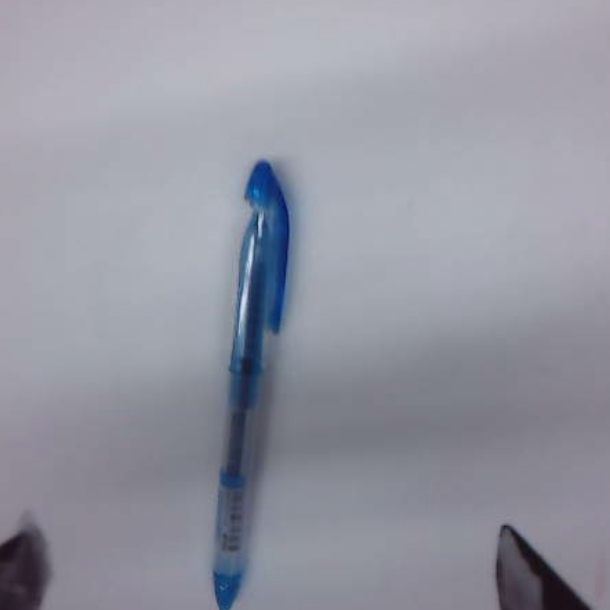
**Question:** Is the separation between the cap at (265, 246) and the tool tip below 200 millimetres?
**Answer:** Yes

